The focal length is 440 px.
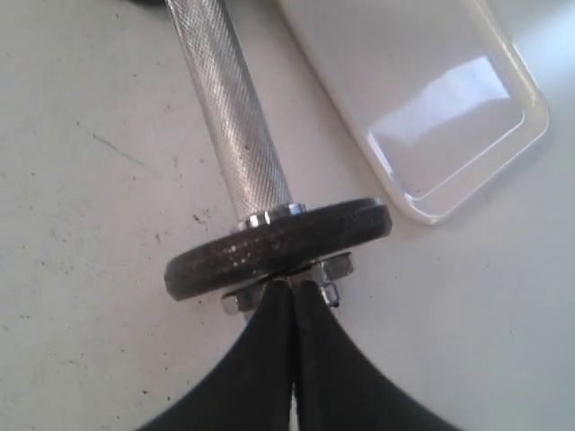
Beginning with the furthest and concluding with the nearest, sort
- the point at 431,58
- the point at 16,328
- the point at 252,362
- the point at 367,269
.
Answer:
1. the point at 431,58
2. the point at 367,269
3. the point at 16,328
4. the point at 252,362

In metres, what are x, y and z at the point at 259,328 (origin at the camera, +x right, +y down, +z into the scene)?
(-0.005, 0.026, 0.087)

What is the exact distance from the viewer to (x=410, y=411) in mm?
65

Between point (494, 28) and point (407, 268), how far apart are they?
22.8 cm

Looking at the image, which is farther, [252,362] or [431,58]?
[431,58]

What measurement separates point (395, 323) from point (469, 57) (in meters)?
0.213

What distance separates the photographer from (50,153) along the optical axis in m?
0.192

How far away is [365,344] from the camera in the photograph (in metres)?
0.224

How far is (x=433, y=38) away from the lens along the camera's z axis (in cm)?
32.6

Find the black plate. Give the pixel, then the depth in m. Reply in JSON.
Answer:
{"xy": [278, 245], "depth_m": 0.118}

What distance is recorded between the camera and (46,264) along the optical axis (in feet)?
0.581

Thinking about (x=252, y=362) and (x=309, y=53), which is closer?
(x=252, y=362)

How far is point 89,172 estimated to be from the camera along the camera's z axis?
0.196 m

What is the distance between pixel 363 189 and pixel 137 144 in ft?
0.416

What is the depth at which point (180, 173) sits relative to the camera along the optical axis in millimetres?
213

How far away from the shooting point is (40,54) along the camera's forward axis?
0.207 meters

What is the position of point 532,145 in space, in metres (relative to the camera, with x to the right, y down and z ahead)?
(0.187, -0.039, 0.339)

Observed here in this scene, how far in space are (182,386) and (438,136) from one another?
216mm
